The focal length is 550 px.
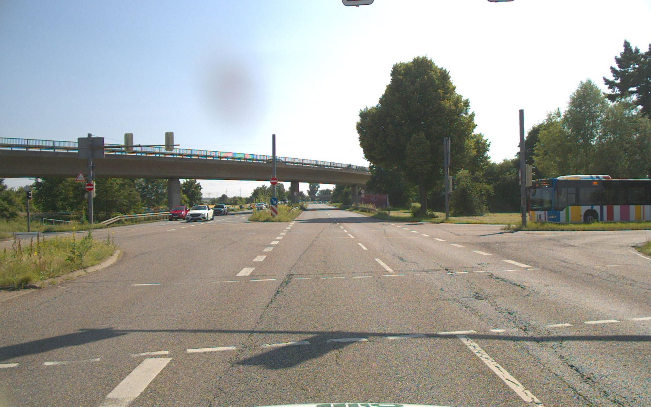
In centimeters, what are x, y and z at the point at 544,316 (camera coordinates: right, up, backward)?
(292, -151, -749)

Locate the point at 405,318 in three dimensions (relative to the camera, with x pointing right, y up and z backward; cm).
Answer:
(98, -149, -721)

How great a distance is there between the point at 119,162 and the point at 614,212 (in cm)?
4993

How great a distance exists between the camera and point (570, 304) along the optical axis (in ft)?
27.2

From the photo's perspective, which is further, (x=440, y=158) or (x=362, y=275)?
(x=440, y=158)

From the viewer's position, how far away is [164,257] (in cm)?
1524

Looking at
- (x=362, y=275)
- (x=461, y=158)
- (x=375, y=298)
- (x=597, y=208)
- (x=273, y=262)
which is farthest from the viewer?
(x=461, y=158)

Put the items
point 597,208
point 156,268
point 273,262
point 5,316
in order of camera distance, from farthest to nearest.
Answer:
point 597,208, point 273,262, point 156,268, point 5,316

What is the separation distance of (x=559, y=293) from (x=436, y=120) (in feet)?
143

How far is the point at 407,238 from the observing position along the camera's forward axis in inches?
918

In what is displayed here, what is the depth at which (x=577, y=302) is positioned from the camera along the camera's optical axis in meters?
8.43

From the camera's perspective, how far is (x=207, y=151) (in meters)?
70.2

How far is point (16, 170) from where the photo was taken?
54.0 meters

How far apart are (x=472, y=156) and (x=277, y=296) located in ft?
145

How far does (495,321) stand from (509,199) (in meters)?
73.0

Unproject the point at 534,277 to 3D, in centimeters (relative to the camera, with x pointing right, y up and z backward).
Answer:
(413, -150, -1112)

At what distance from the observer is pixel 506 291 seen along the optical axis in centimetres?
942

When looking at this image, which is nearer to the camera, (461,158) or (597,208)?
(597,208)

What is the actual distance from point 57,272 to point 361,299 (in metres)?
6.09

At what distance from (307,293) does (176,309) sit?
236 centimetres

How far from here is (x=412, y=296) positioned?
901cm

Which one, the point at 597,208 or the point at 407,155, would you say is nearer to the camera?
the point at 597,208

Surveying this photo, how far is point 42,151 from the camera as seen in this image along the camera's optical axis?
5289cm
